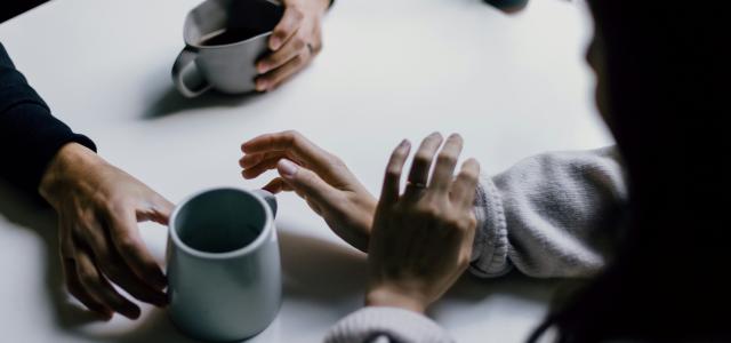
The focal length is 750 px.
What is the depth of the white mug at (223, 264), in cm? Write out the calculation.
Edges: (223, 186), (223, 342)
Real span: about 11.9 cm
Span in the image = 342 - 186 = 156 px
Distance = focal length * real span / span in the image = 750 * 11.9 / 156 = 57.2 cm
